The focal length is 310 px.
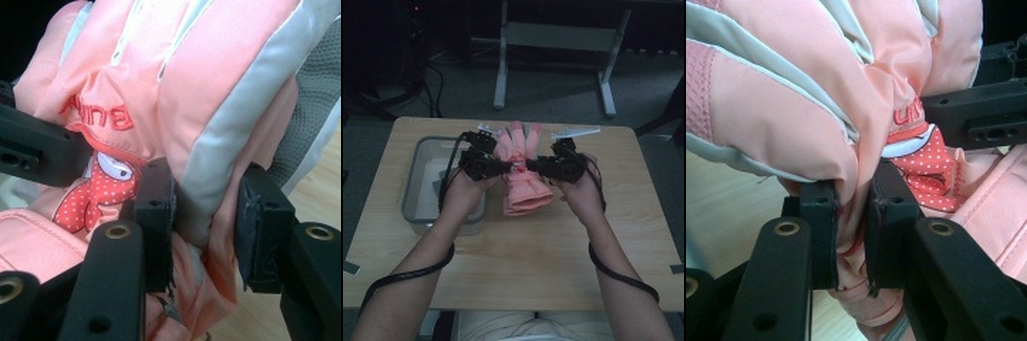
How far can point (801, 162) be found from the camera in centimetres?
7.9

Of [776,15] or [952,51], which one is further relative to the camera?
[952,51]

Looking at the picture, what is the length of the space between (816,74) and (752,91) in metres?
0.018

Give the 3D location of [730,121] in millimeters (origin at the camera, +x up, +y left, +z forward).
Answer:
(11, 29, 67)

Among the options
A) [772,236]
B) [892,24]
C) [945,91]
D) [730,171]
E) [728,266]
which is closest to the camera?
[772,236]

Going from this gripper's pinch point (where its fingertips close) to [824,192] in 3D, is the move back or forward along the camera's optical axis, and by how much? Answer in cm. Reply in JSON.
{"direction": "back", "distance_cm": 3.2}

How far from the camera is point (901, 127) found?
0.099m

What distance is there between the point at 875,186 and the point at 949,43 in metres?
0.053

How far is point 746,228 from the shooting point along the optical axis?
254 mm

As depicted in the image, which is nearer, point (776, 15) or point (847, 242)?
point (776, 15)

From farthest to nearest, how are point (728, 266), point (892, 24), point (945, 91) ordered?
point (728, 266) > point (945, 91) > point (892, 24)

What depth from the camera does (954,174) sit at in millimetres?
102

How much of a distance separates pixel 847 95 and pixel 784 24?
23 millimetres

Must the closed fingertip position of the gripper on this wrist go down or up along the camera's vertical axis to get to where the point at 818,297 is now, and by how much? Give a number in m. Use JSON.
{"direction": "down", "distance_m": 0.097}

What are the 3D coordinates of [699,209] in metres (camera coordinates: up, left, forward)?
(-0.033, 0.133, 0.247)

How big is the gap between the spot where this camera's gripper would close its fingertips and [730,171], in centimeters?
19.3

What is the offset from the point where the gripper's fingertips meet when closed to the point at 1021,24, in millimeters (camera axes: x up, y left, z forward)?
(72, -78, 32)

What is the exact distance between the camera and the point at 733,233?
0.248 metres

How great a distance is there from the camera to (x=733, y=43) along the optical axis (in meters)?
0.069

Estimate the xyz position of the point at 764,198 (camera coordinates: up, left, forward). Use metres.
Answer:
(-0.025, 0.083, 0.272)

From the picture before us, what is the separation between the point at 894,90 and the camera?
0.304 ft

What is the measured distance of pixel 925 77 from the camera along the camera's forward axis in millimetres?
100

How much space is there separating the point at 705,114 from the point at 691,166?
8.95 inches

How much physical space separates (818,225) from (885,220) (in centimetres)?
1.7

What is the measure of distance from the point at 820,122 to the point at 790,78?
0.013m

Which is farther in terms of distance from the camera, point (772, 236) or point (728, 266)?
point (728, 266)

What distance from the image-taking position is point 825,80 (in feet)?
0.262
